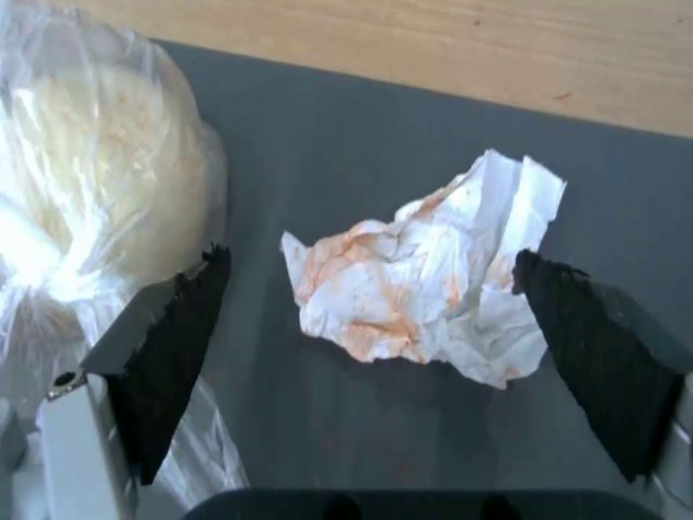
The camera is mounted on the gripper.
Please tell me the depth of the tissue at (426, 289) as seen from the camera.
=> 13.2 cm
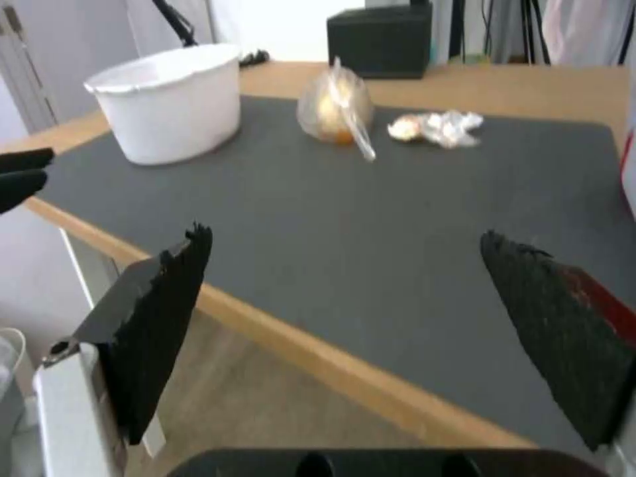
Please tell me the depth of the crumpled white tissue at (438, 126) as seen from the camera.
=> 42.9 cm
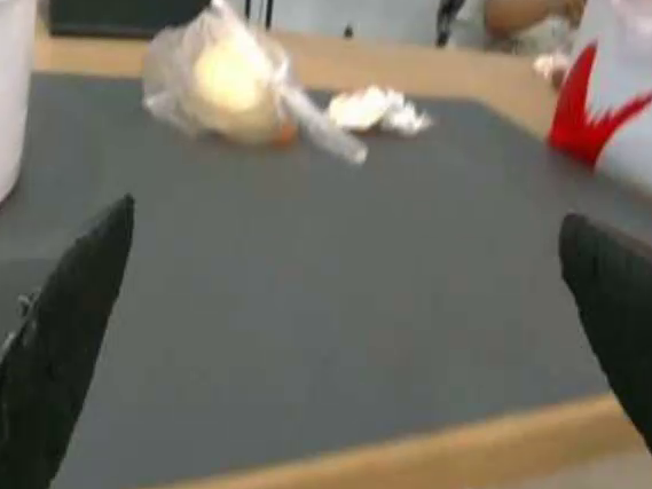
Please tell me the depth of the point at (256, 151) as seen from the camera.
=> 40.9 cm
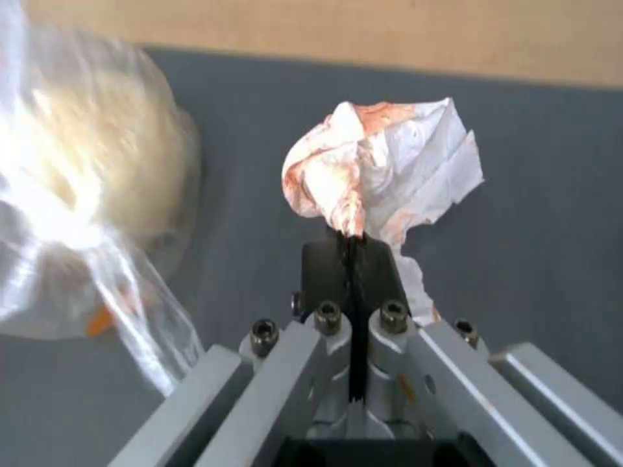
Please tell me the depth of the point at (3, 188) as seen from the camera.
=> 11.7 cm
